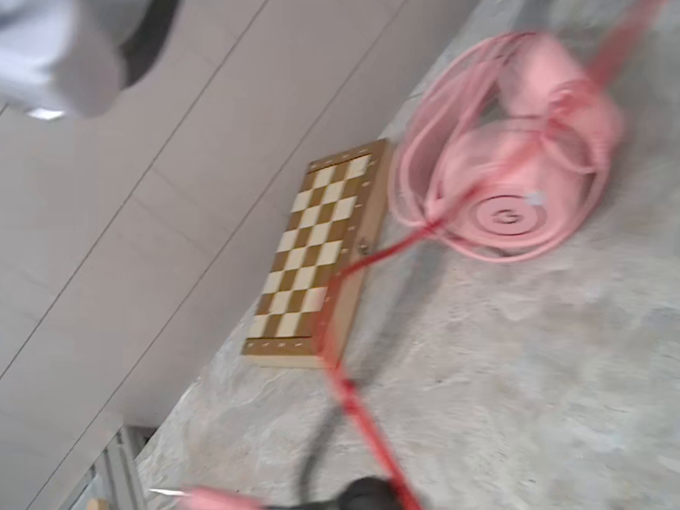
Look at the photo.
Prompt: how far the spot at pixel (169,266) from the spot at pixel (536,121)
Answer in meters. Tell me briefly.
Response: 0.459 meters

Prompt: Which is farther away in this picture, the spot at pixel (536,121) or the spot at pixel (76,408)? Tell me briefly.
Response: The spot at pixel (76,408) is the more distant one.

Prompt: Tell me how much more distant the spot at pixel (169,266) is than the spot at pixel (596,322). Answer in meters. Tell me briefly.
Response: The gap is 0.297 meters.

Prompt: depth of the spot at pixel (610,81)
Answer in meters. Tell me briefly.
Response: Around 0.473 meters.

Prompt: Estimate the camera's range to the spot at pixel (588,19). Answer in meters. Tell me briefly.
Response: That's 0.532 meters.

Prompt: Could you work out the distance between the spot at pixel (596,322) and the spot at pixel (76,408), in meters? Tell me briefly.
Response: ~0.618 meters

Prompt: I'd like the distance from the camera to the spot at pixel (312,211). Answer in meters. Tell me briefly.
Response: That's 0.610 meters.

